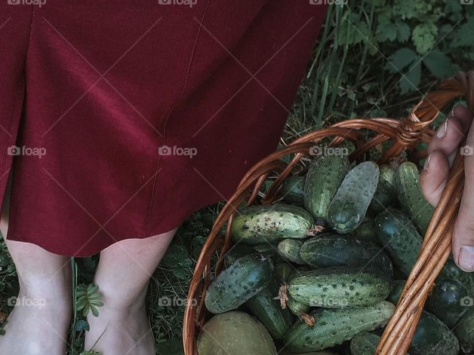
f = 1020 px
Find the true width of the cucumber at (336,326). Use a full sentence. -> The width across the cucumber at (336,326) works out to 1.3 inches.
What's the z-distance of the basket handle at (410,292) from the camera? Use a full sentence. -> The range from the camera to the basket handle at (410,292) is 30.1 inches.
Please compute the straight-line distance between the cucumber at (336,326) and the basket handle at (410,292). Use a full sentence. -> The distance of the cucumber at (336,326) from the basket handle at (410,292) is about 7.0 inches.
